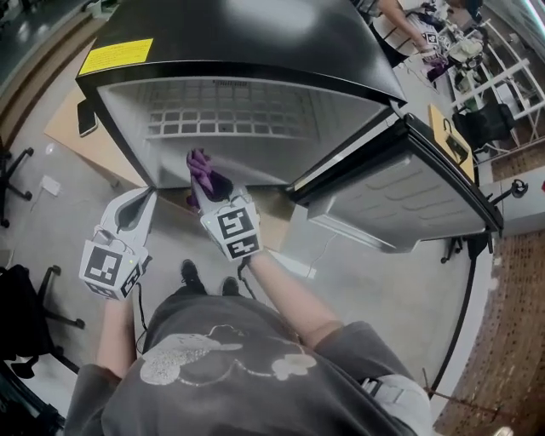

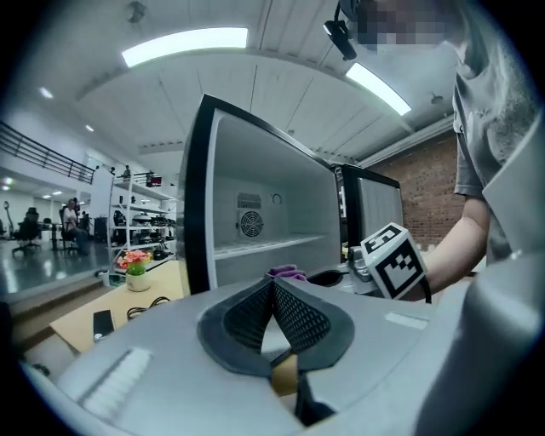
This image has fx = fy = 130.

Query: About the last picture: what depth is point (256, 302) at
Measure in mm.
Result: 83 mm
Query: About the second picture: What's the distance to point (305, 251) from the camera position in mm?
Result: 456 mm
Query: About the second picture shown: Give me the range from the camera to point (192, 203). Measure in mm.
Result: 119 mm
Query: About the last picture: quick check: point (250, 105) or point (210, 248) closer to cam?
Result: Point (210, 248)
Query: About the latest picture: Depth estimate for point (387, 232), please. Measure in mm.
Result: 144 mm
